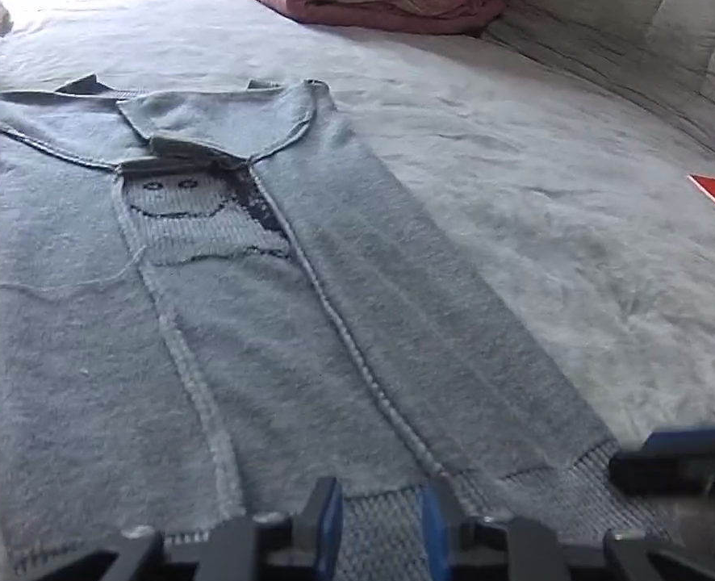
[request] How far away from the viewer does pixel 439,23 sit? I need it in metres. Use a full sentence.
[reply] The distance between the camera and pixel 439,23 comes out to 1.200 metres.
[request] How far away from the viewer does pixel 566,444 sit? I need it in metres. Use a full sentence.
[reply] The distance between the camera and pixel 566,444 comes out to 0.231 metres.
[request] How far away from the viewer does pixel 57,94 sit? I need it in metres. Use a full sentence.
[reply] The distance between the camera and pixel 57,94 comes out to 0.475 metres.
[request] How far away from the viewer does pixel 369,549 sit? I need it in metres. Use a full sentence.
[reply] The distance between the camera and pixel 369,549 comes out to 0.181 metres.
[request] How far away from the viewer does pixel 129,128 sit? I need it in metres. Use a full sentence.
[reply] The distance between the camera and pixel 129,128 comes out to 0.446 metres.
[request] How far away from the viewer does pixel 286,179 sit? I need it in metres. Use a full sentence.
[reply] The distance between the camera and pixel 286,179 comes out to 0.393 metres.
[request] How far into the scene is pixel 605,226, counting from the camera? I need it in metres. Use a full sentence.
[reply] The distance between the camera and pixel 605,226 comes out to 0.477 metres.
